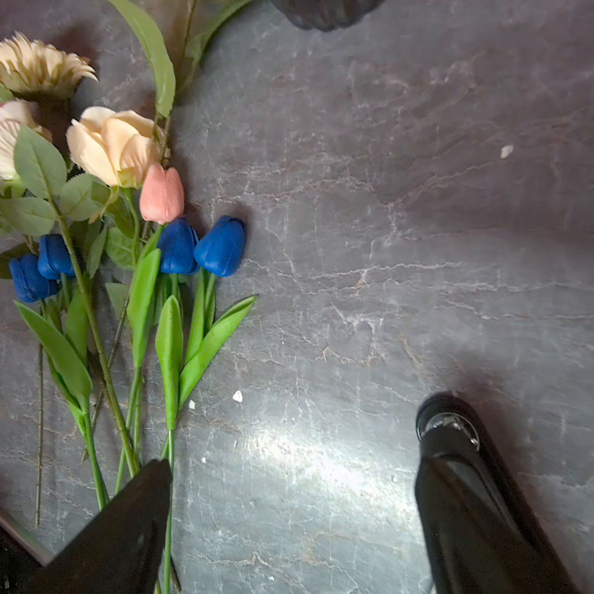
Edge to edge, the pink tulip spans 3.3 centimeters.
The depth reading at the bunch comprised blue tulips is 24.5 centimeters.
